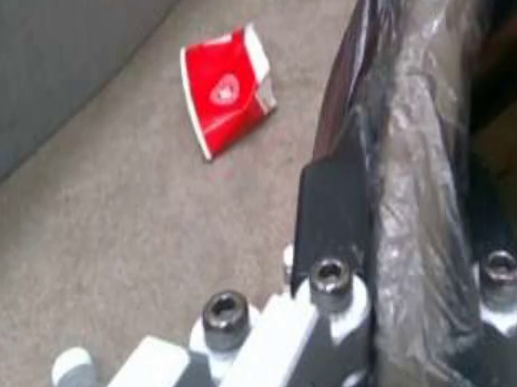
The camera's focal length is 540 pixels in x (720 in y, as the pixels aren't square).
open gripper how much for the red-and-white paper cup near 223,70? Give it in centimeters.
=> approx. 10.2 centimeters
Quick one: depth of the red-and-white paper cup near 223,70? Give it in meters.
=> approx. 0.681 meters
